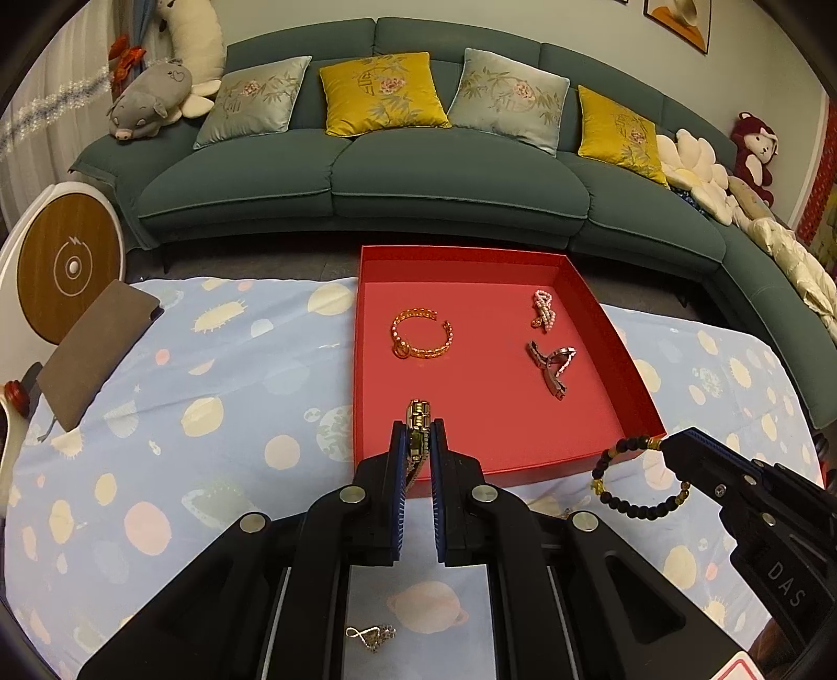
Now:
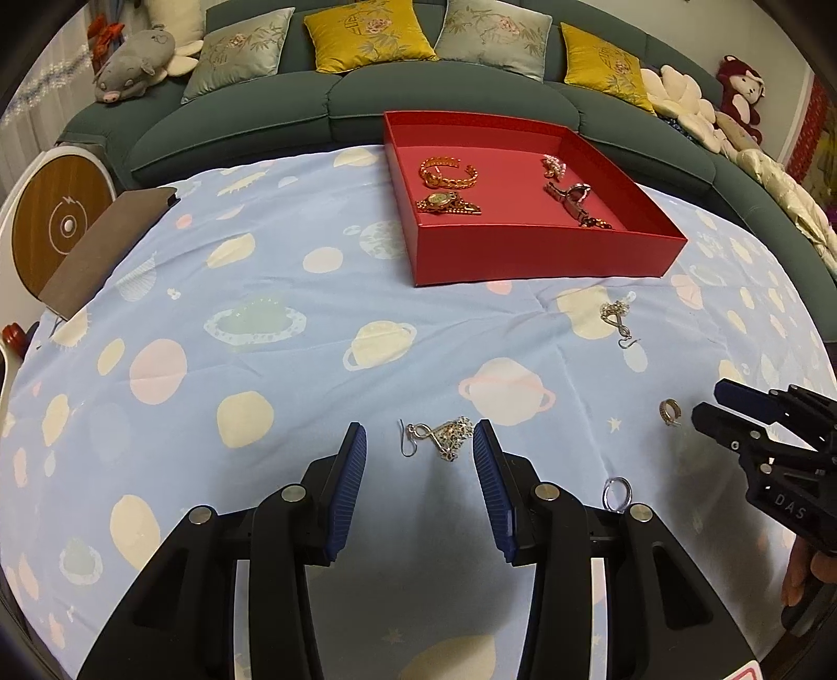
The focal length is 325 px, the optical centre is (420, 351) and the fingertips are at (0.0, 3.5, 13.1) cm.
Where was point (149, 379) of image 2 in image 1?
[141, 532]
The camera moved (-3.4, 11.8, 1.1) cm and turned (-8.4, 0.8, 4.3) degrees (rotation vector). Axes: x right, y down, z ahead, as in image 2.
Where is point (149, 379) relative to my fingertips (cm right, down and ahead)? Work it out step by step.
Same point in image 1: (141, 532)
Lens distortion: too large to triangulate
Estimated depth ~ 16.1 cm
Right of the camera ~ -18.1 cm
Down from the camera ~ 1.9 cm
From the fingertips = (right, down, depth) - fingertips = (-18.1, 1.9, 16.1) - (0.0, 3.5, 13.1) = (-18.1, -1.6, 3.0) cm
Between the fingers? no
